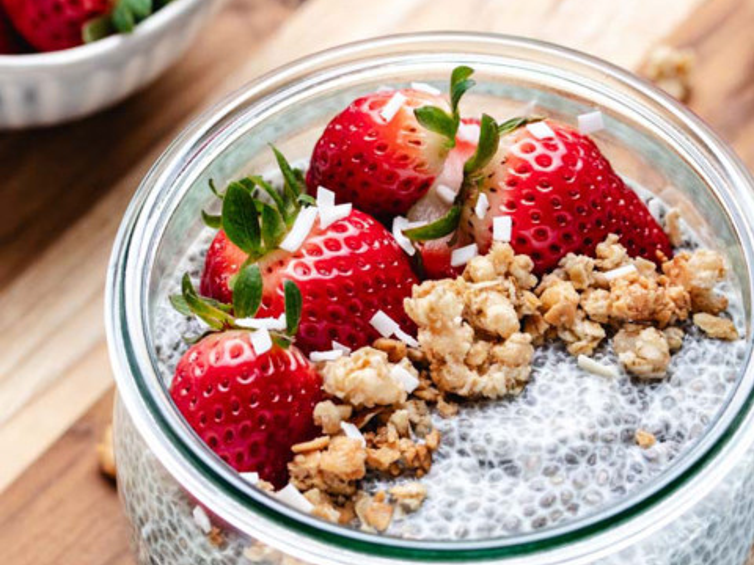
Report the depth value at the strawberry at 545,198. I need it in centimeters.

33.9 centimeters

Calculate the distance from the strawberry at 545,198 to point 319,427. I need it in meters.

0.047 meters

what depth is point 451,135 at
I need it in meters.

0.338 meters

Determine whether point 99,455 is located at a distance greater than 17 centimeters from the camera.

yes

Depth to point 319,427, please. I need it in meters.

0.327 meters

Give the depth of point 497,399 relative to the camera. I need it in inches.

12.9 inches

